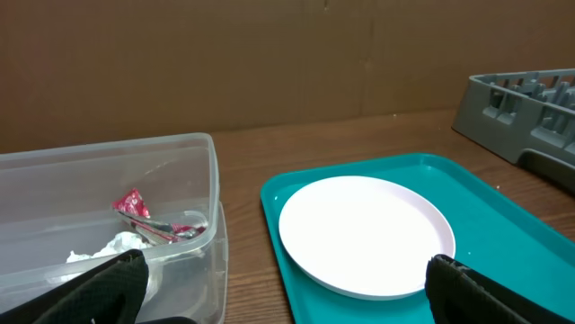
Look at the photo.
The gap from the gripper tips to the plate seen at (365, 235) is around 26 cm.
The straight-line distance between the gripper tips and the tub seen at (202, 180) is 29 cm.
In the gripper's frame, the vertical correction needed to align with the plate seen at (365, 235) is 15 cm down.
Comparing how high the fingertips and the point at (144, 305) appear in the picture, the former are higher.
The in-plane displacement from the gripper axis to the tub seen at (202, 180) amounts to 11 cm left and 11 cm down.
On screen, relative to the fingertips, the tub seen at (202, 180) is higher.
